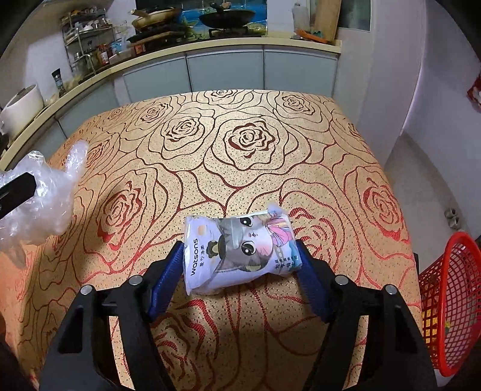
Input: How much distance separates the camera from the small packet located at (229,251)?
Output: 9.5 centimeters
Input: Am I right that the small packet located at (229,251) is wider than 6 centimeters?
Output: no
